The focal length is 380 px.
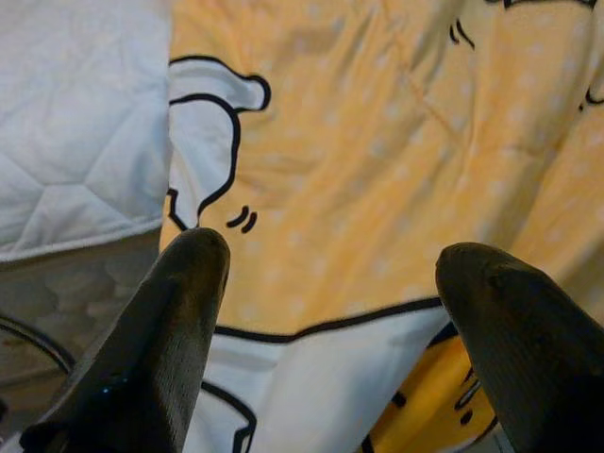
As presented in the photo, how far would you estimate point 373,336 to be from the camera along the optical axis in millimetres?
198

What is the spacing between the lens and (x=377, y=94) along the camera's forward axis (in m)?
0.267

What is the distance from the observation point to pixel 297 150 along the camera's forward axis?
0.901ft

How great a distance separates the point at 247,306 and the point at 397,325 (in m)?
0.090

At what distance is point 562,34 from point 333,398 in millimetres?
274

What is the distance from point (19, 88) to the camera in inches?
15.77

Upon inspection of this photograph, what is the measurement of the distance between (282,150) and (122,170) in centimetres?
15.8

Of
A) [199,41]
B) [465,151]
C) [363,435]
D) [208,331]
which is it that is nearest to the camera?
[208,331]

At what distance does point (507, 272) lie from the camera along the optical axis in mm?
77

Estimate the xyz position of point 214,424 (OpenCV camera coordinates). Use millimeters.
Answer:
(-49, 112, 215)

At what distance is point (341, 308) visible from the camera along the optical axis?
0.694 feet

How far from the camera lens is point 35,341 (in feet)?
1.591

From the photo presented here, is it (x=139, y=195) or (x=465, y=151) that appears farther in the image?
(x=139, y=195)

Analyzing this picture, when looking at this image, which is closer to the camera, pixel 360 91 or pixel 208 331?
pixel 208 331

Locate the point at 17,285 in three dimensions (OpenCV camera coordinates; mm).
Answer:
(-289, 62, 390)

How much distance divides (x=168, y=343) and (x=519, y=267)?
0.226 ft

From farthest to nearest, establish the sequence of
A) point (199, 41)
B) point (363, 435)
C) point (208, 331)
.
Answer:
point (199, 41) → point (363, 435) → point (208, 331)

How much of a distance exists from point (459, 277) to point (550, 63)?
0.248 meters

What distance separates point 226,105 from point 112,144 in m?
0.119

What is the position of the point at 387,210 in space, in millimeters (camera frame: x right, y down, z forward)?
(52, -8, 235)

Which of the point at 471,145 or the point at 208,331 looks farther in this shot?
the point at 471,145

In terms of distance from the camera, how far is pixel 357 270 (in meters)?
0.219

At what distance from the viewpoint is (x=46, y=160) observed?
349 millimetres
